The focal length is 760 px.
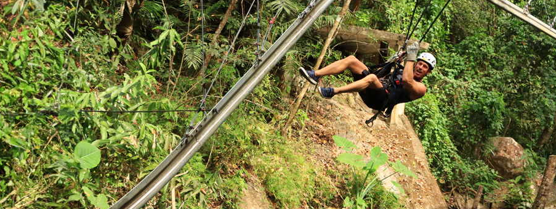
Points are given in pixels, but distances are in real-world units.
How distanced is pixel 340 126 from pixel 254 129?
10.8ft

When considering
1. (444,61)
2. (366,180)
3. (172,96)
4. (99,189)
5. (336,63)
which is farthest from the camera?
(444,61)

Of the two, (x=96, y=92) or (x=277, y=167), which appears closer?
(x=96, y=92)

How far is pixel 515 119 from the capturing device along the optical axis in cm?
1962

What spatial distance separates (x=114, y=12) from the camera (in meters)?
11.5

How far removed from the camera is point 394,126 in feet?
51.4

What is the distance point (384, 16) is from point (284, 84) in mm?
3830

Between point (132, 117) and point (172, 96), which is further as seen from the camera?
point (172, 96)

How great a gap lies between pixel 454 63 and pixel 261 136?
27.6 feet

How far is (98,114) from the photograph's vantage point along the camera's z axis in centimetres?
811

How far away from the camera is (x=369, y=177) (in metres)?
13.3

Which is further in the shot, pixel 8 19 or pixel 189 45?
pixel 189 45

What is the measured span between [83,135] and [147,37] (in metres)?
5.01

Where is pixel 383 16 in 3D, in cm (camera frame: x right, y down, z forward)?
(229, -191, 1639)

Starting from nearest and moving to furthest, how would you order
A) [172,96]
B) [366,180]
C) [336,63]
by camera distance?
[336,63] < [172,96] < [366,180]

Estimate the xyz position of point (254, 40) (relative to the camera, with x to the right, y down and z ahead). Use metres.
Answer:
(-0.36, -1.00, 12.13)

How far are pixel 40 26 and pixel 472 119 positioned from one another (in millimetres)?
12500

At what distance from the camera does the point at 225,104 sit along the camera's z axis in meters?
5.66

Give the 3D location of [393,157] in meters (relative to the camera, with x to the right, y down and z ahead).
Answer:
(2.29, 1.05, 14.97)

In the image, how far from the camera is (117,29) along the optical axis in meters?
11.9

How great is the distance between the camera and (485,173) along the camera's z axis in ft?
60.1

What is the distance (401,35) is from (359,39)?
82 cm

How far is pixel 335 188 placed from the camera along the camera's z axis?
44.5ft
